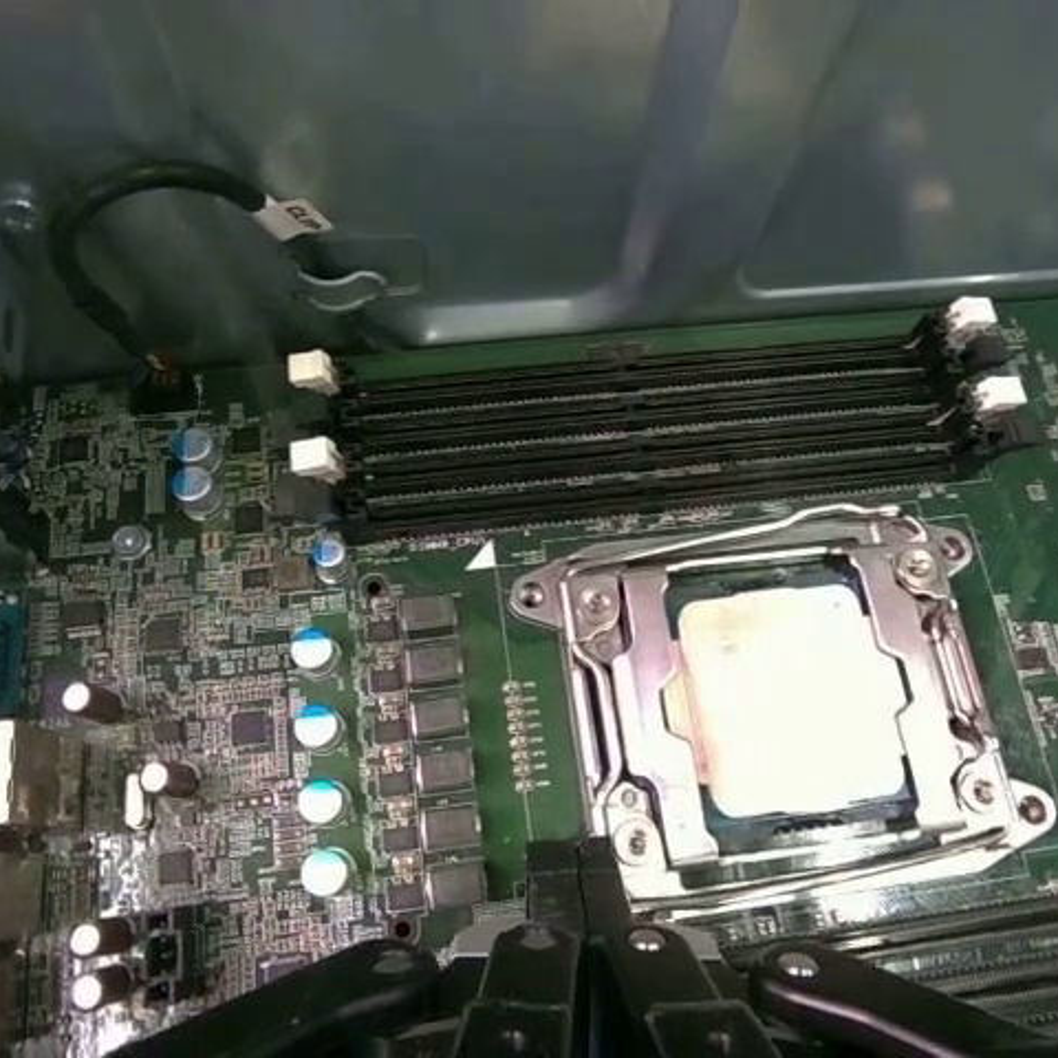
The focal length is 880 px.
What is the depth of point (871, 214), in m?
0.18
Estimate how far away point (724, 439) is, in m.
0.20
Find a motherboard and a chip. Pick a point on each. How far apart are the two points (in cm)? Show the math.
Motherboard: at (327, 699), depth ≈ 17.3 cm
Chip: at (452, 882), depth ≈ 15.8 cm
Offset in the image plane ≈ 4.0 cm
Depth offset = 17.3 − 15.8 = 1.5 cm
Total distance = √(offset in the image plane² + depth offset²) = √(4.0² + 1.5²) = 4.3 cm
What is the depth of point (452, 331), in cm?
20.3
